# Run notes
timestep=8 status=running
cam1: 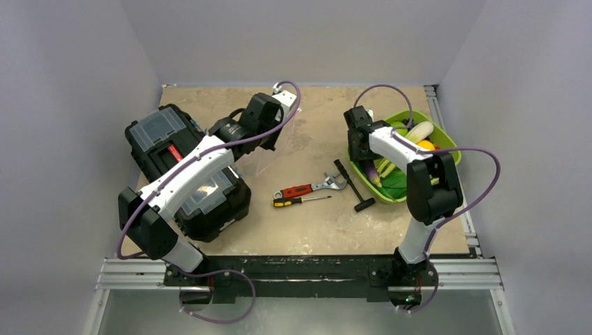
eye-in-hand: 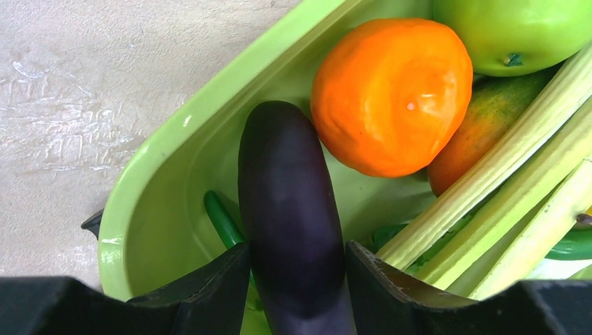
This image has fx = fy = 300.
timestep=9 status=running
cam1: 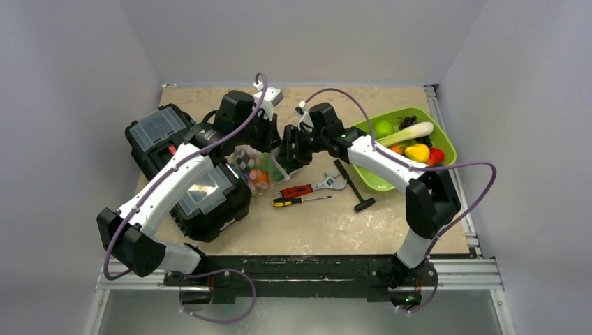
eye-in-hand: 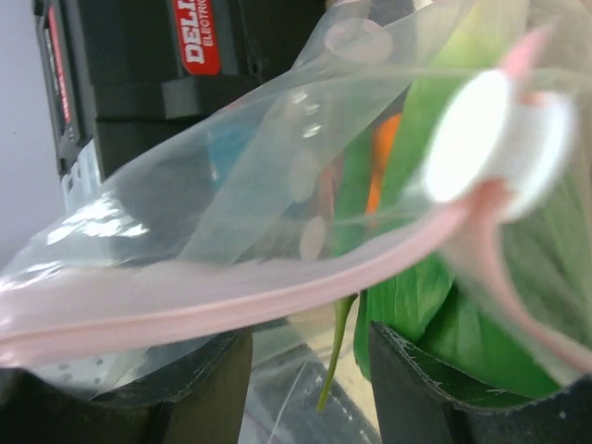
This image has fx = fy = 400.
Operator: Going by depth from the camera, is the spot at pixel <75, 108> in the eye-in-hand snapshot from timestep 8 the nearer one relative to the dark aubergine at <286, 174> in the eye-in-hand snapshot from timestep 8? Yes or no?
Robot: no
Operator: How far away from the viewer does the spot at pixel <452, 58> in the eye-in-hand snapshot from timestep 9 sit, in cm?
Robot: It's about 16.4 centimetres away.
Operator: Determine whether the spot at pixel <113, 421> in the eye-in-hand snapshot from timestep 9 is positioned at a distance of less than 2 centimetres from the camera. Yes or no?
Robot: no
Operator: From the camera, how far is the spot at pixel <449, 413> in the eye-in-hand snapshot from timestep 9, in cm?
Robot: That's 5.8 centimetres.
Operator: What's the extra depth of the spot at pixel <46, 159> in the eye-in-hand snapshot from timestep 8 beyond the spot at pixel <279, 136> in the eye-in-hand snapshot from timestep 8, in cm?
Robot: 2.5 centimetres, approximately.
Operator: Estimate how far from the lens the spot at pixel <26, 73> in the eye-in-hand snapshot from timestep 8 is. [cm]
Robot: Roughly 14.3 centimetres from the viewpoint.
